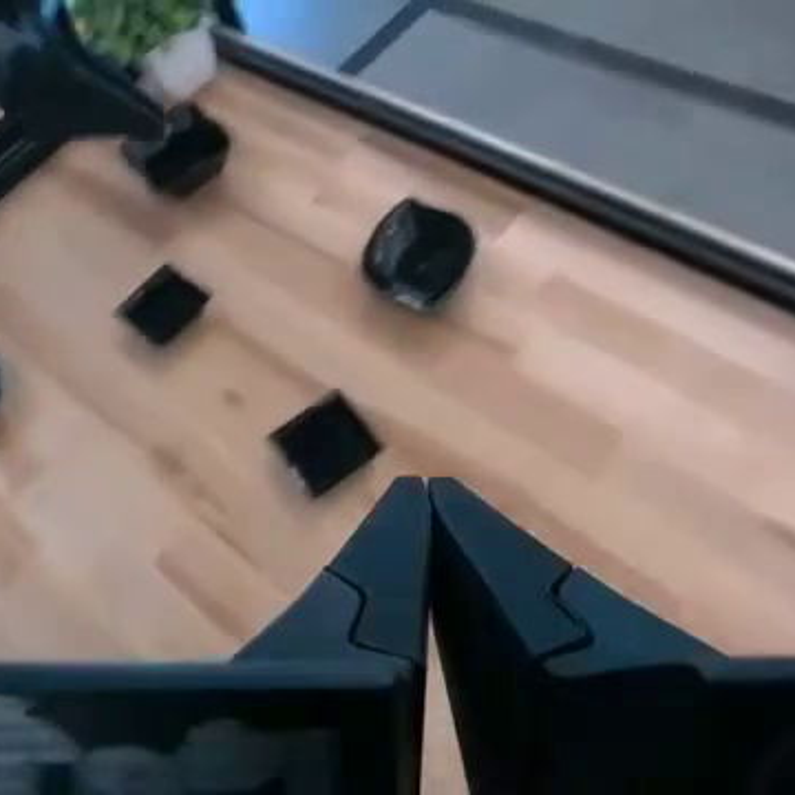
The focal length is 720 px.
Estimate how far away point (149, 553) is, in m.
0.505
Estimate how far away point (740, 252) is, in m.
0.515
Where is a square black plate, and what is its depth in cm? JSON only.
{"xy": [327, 444], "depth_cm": 50.8}
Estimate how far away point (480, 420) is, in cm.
50.4
